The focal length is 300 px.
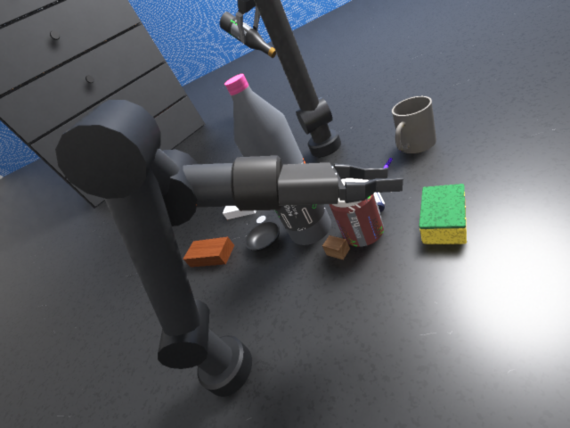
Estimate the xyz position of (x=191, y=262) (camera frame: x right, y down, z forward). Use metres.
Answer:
(-0.206, 0.107, 0.663)

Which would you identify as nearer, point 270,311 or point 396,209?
point 270,311

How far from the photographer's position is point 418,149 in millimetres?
637

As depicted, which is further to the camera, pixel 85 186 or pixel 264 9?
pixel 264 9

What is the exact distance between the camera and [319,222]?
55.4 centimetres

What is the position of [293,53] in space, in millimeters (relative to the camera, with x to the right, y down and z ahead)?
(19, -355, 662)

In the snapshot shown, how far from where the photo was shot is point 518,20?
2.964ft

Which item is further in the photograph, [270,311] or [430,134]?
[430,134]

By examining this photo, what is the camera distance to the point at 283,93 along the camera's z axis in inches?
52.74

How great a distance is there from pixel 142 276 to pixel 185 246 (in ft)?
1.54

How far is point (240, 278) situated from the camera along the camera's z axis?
0.58 metres

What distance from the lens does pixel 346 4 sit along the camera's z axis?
234.4 centimetres

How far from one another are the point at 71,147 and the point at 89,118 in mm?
24

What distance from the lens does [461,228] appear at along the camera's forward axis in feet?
1.39

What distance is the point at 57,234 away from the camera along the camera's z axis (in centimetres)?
120.2

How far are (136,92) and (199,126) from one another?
0.985 ft

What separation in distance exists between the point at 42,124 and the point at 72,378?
3.058 ft
